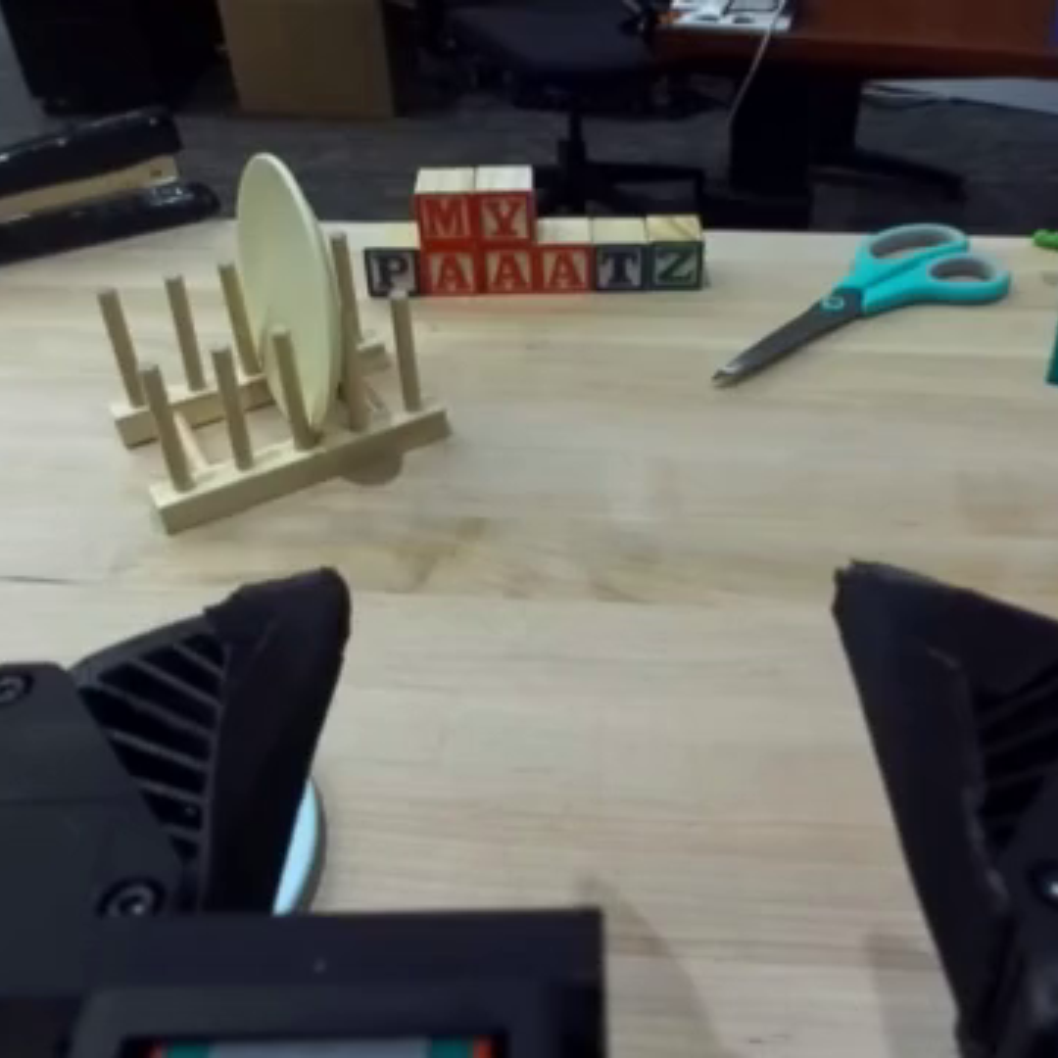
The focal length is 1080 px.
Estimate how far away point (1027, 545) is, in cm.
42.4
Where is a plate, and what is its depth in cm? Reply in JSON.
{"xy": [289, 283], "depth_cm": 43.0}
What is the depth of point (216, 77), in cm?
340.3
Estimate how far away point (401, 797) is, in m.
0.34
